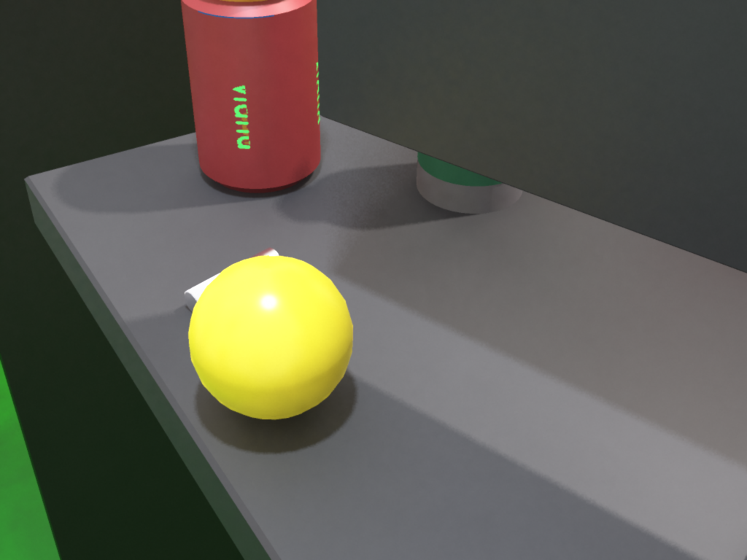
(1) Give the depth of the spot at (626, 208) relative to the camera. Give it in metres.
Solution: 0.286 m.
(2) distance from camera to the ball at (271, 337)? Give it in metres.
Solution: 0.301 m.
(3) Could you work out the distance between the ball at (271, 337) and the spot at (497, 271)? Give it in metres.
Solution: 0.140 m.
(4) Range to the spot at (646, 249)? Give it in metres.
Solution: 0.424 m.
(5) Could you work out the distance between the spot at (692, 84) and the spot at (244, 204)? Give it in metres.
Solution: 0.246 m.
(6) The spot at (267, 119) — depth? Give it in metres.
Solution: 0.430 m.
